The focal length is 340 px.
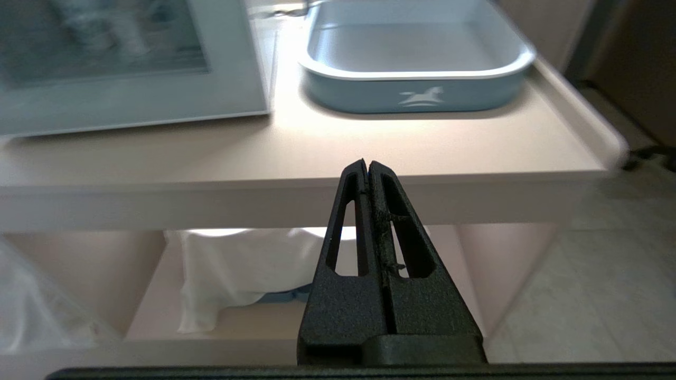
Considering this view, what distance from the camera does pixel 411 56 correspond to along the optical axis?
0.62 m

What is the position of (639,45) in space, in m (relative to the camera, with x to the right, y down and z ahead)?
(1.562, -0.759, 1.778)

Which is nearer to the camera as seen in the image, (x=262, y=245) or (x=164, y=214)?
(x=164, y=214)

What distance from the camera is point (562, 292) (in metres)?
1.22

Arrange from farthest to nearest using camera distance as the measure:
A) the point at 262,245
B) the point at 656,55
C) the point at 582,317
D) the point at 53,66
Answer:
the point at 656,55 → the point at 582,317 → the point at 262,245 → the point at 53,66

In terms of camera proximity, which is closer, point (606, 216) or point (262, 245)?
point (262, 245)

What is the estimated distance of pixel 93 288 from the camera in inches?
27.20

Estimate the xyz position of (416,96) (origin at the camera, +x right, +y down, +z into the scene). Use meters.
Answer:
(0.106, -0.129, 0.466)

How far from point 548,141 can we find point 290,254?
1.574 ft

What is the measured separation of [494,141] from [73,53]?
51.6 cm

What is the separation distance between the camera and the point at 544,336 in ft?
3.67

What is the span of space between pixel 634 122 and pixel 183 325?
232.7 centimetres

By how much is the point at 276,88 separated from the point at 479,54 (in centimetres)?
35.6

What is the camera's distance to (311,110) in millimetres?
501

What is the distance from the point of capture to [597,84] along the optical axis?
2.06 m

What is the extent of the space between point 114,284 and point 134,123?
0.46 metres

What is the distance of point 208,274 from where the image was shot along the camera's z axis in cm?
72.7

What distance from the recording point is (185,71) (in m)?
0.43

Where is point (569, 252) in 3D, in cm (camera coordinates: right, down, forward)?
(89.0, 23.2, 131.8)

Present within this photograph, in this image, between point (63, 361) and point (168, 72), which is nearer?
point (168, 72)

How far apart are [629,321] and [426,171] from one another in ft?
4.01

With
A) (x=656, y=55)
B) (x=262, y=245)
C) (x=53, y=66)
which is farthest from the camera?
(x=656, y=55)

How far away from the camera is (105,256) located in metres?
0.72
